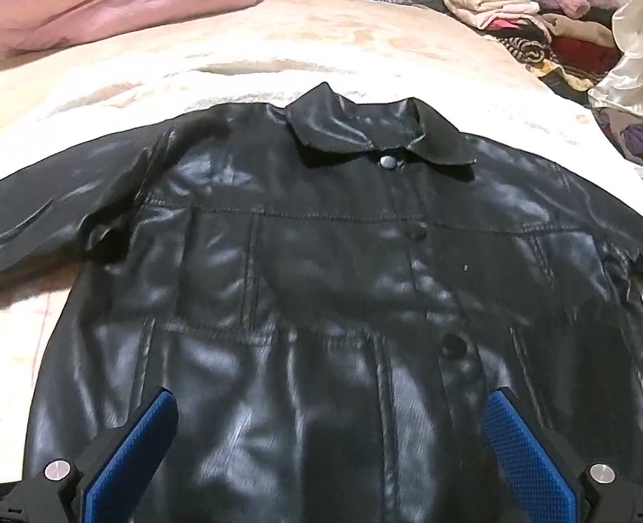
### How far back from the lens is the spot at column 300, row 186?
Options: 20.9 centimetres | 31.4 centimetres | 47.2 centimetres | 13.9 centimetres
31.4 centimetres

### From where this photo was taken, how far away is the spot at column 215, row 217?
Options: 27.4 centimetres | 48.9 centimetres
27.4 centimetres

### Estimate the camera's range to the spot at column 472, row 30.
Options: 72.0 centimetres | 126.1 centimetres | 220.9 centimetres
126.1 centimetres

### Give the depth of the spot at column 478, row 212 relative to the camera.
Options: 19.7 centimetres | 32.8 centimetres
32.8 centimetres

### Where along the depth axis is the spot at column 623, row 205, counting from the camera?
Options: 36.3 centimetres | 62.3 centimetres | 21.1 centimetres
36.3 centimetres

### Which is more close to camera, the spot at column 303, row 54 or the spot at column 353, row 342?
Options: the spot at column 303, row 54 | the spot at column 353, row 342
the spot at column 353, row 342

### Distance from the spot at column 300, row 186 to the spot at column 478, row 212?
Options: 16.5 centimetres | 4.4 centimetres | 2.3 centimetres | 8.5 centimetres
16.5 centimetres

